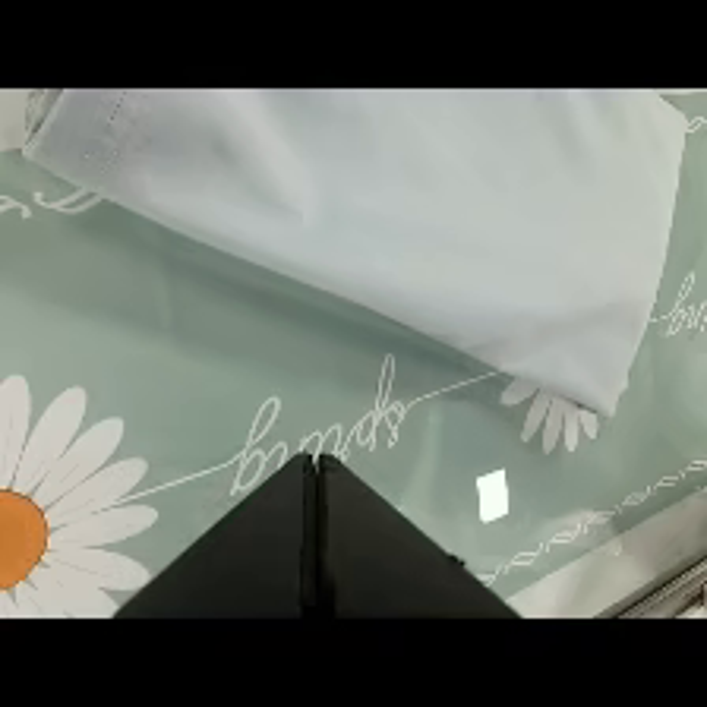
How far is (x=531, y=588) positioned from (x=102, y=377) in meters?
0.277

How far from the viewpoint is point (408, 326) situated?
35.6 centimetres

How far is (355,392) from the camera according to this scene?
1.125 ft

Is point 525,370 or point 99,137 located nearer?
point 99,137

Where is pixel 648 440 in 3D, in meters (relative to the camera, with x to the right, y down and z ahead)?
(0.200, 0.046, 0.474)

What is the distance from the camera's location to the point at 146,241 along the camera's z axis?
0.924 feet

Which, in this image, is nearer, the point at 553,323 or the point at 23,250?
the point at 23,250

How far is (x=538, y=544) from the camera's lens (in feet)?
1.402

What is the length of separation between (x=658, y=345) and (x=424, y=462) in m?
0.192

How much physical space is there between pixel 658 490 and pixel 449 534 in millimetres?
180

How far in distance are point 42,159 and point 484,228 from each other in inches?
8.27

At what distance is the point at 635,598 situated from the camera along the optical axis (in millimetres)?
489

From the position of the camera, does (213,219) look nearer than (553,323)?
Yes

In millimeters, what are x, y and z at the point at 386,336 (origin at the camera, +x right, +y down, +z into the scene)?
(26, -14, 349)

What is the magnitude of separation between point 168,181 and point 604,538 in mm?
337

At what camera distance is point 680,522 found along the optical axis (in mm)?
506

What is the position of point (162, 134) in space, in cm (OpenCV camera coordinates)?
(-6.2, -8.6, 28.0)

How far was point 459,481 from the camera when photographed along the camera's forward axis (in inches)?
15.21

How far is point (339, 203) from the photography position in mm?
327

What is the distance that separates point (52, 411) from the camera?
269 mm
